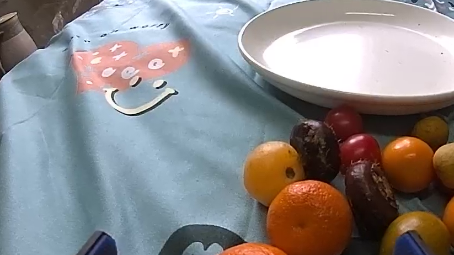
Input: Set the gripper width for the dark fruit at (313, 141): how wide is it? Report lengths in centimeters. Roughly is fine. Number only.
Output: 2
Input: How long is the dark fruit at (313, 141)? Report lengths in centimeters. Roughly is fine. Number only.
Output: 4
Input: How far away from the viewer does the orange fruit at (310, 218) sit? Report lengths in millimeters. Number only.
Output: 158
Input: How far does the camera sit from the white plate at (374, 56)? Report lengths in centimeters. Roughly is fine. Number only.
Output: 33
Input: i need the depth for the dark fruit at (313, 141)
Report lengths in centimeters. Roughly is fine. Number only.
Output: 20
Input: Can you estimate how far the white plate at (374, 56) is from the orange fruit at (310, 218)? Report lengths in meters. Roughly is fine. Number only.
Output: 0.23
